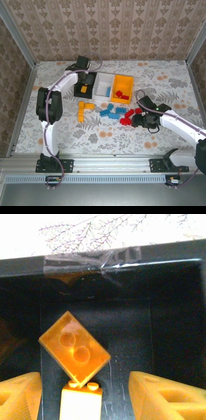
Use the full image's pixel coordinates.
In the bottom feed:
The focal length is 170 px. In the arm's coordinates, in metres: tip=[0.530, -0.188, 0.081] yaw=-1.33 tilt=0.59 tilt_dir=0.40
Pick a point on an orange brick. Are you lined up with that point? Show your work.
Orange brick: pixel (74, 353)
Where the gripper would land: (89, 370)
Error right in the picture ≈ -0.010 m
Error up in the picture ≈ 0.012 m
Picture right, in the arm's axes = (cos(yaw), sin(yaw)) = (cos(-1.33), sin(-1.33)) = (0.238, -0.971)
Picture up, in the arm's axes = (-sin(yaw), cos(yaw)) = (0.971, 0.238)
Move = error right · picture right + error up · picture up = -0.010 · (0.238, -0.971) + 0.012 · (0.971, 0.238) = (0.009, 0.013) m
Target = tip + move = (0.530, -0.188) + (0.009, 0.013) = (0.539, -0.175) m
Length of the move = √(0.009² + 0.013²) = 0.016 m
Lined up (within 0.02 m)? 0.016 < 0.02, so yes
